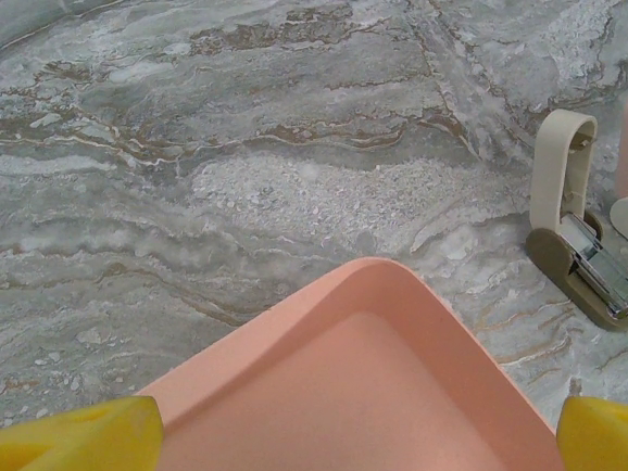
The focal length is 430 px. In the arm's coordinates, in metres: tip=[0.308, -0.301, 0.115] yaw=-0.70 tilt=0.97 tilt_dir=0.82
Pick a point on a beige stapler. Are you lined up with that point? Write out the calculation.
Beige stapler: at (564, 185)
Spot straight below the gripper: (343, 459)
Gap right in the image ~ 0.101 m
Gap up in the image ~ 0.116 m
Image right, in the arm's axes = (cos(yaw), sin(yaw)) = (cos(-0.70), sin(-0.70)) = (0.765, -0.644)
Image up, in the arm's axes = (-sin(yaw), cos(yaw)) = (0.644, 0.765)
Move = gap right * image right + gap up * image up = 0.101 * (0.765, -0.644) + 0.116 * (0.644, 0.765) = (0.152, 0.024) m
Target = tip + move = (0.308, -0.301) + (0.152, 0.024) = (0.460, -0.277) m
Length of the move = sqrt(0.152**2 + 0.024**2) = 0.154 m
Lined up (within 0.02 m)? 0.154 >= 0.02, so no
